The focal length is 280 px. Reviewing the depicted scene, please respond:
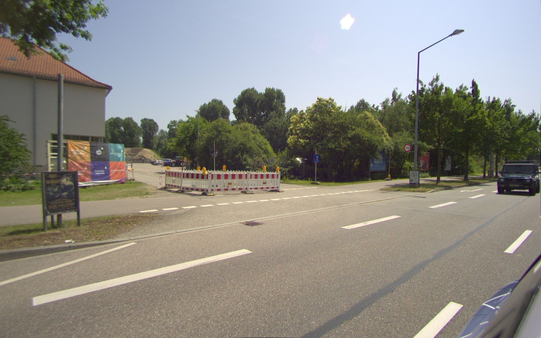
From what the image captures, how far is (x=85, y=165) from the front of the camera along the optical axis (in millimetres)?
16110

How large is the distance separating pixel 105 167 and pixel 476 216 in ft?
61.7

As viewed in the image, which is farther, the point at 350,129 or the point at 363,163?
the point at 363,163

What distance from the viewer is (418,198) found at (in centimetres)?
1400

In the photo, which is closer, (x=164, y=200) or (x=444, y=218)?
(x=444, y=218)

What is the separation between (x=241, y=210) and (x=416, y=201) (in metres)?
7.95

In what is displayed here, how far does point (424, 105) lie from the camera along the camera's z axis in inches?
913

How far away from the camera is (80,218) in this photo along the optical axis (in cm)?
761

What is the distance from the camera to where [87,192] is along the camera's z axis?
540 inches

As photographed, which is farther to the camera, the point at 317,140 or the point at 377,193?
the point at 317,140

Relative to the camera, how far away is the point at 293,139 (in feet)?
95.0

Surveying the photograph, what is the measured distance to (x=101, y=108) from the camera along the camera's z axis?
2620cm

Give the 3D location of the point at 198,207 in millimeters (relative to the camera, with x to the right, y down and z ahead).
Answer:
(-2376, 1381, 9720)

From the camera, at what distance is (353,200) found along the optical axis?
41.5ft

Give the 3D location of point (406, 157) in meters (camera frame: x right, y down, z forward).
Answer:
(17.76, -1.02, 35.53)

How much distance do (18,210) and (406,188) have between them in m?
19.8

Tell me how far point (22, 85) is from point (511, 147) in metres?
63.2

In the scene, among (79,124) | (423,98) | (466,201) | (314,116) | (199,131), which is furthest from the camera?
(199,131)

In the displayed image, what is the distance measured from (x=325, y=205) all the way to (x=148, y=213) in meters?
6.33

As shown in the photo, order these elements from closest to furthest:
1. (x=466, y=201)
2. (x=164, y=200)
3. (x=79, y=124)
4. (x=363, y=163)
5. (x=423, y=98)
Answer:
(x=164, y=200) < (x=466, y=201) < (x=423, y=98) < (x=79, y=124) < (x=363, y=163)

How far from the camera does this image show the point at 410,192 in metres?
17.2

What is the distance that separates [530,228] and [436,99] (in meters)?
18.1

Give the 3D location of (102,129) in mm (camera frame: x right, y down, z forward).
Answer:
(-15426, -3274, 26318)
